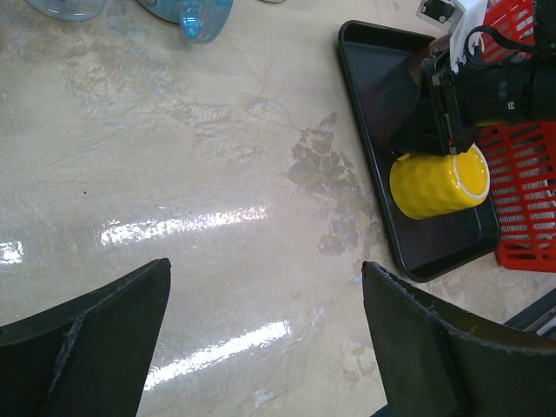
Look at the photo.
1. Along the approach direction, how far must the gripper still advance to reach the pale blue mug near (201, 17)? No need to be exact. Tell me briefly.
Roughly 22 centimetres.
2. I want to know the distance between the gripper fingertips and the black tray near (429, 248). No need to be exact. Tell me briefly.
37 centimetres in a straight line.
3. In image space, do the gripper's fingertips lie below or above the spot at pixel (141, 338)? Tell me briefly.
The gripper's fingertips appear above the spot at pixel (141, 338) in the image.
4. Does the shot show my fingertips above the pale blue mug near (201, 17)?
No.
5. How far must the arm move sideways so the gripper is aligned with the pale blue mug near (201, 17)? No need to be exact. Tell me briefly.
6 centimetres left, approximately.
